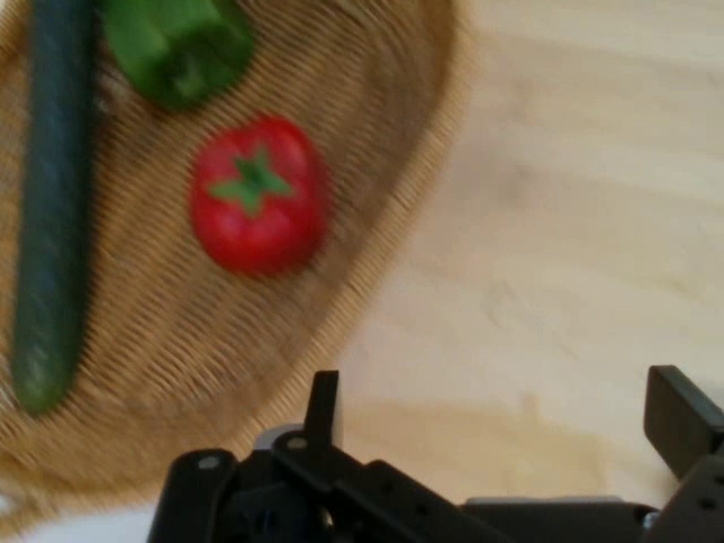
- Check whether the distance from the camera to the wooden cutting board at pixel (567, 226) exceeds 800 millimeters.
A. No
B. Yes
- A.
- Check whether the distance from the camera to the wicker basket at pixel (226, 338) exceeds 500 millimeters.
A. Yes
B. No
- B.
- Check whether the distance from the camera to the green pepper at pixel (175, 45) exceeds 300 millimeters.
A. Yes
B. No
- A.
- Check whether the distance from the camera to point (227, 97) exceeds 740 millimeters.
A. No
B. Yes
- A.
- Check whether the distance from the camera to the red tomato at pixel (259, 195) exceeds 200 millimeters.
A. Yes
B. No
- A.
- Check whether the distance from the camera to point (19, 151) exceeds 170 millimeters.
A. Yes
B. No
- A.
